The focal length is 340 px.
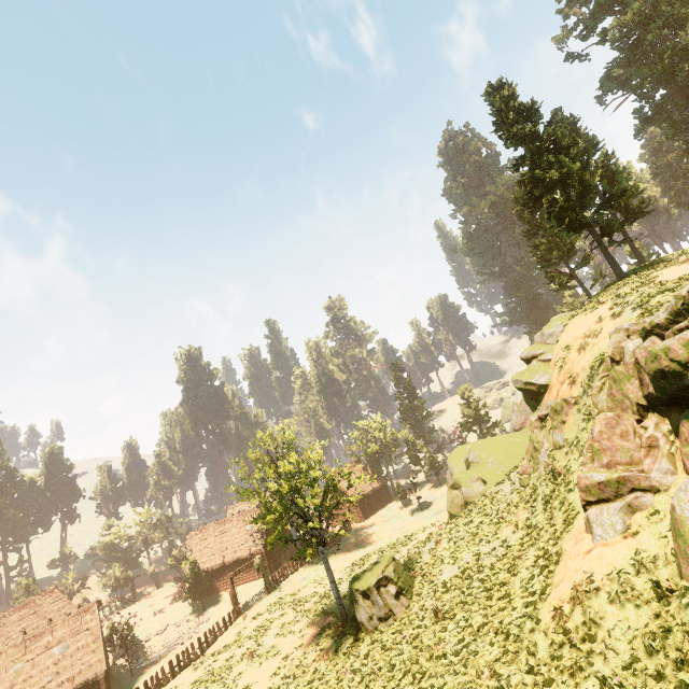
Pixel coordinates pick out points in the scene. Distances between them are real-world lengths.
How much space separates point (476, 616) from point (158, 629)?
4595 centimetres

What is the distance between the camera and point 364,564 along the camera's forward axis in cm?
3145

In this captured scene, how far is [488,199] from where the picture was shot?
6450 cm

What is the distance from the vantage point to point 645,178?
69750 millimetres

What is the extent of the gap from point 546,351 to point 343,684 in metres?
20.8

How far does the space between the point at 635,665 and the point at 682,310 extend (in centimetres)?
980

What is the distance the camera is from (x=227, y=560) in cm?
4475

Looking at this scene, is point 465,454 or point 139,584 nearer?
point 465,454

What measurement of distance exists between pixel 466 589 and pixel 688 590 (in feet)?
33.5

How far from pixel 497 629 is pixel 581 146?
2575 centimetres

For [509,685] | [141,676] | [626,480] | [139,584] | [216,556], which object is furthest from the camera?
[139,584]

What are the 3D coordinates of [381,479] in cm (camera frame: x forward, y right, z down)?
(5803, 626, 2276)

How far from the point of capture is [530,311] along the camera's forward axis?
6719 cm

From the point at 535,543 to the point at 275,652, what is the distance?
59.9 feet

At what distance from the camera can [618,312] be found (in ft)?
54.3

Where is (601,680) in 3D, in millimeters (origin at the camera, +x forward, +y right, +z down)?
(8320, 6201, 8125)

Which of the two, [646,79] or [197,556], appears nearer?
[646,79]

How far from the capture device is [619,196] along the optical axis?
20.1m

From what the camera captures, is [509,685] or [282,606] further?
[282,606]

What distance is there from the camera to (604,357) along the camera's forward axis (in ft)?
52.5

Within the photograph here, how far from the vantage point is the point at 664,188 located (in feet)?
192

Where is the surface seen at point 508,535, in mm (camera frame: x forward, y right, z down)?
(17562, 8370, 9742)

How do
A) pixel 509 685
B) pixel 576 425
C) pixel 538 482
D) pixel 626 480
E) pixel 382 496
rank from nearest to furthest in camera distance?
pixel 509 685 → pixel 626 480 → pixel 576 425 → pixel 538 482 → pixel 382 496
